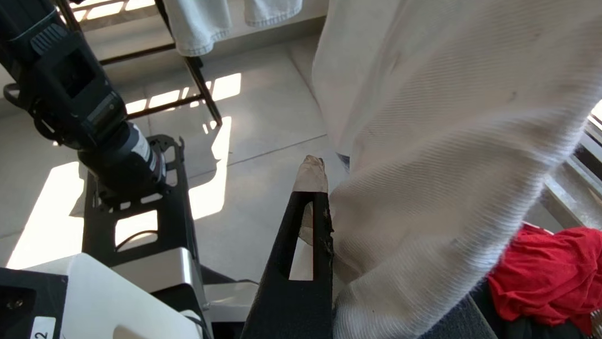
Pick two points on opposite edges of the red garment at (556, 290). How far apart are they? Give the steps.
Real span ≈ 16.2 cm
Edge pixels: (551, 325), (567, 229)
Span in pixels = √((567 - 551)² + (325 - 229)²) = 97 px
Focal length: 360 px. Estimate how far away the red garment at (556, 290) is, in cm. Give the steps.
Distance from the camera = focal length × real span / span in pixels = 360 × 16.2 / 97 = 60.1 cm
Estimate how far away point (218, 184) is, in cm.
109.6
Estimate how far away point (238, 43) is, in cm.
153.0
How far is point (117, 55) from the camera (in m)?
1.260
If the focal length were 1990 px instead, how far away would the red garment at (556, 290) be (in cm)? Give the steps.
Distance from the camera = focal length × real span / span in pixels = 1990 × 16.2 / 97 = 332.4 cm
